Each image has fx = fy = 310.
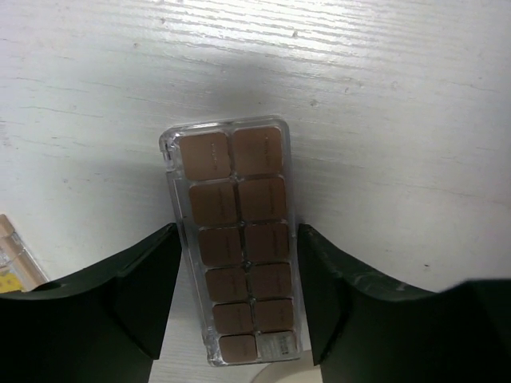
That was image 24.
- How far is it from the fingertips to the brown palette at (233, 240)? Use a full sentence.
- The straight-line distance between the gripper tips and the brown palette at (233, 240) is 1.1 centimetres.
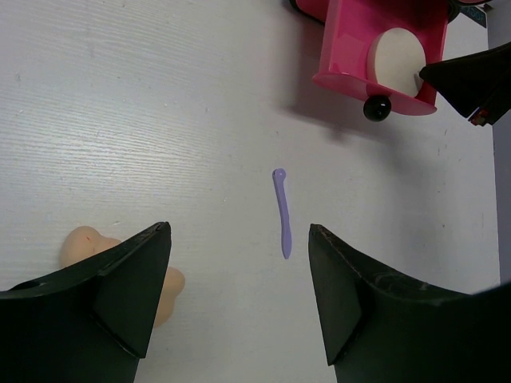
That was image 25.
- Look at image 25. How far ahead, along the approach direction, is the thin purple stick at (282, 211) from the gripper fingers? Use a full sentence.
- The fingertips would draw even with the thin purple stick at (282, 211) after a forward move of 13.7 centimetres.
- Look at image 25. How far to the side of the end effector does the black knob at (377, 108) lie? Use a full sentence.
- For the fingers to line up with the black knob at (377, 108), the hand should shift 14.7 centimetres right.
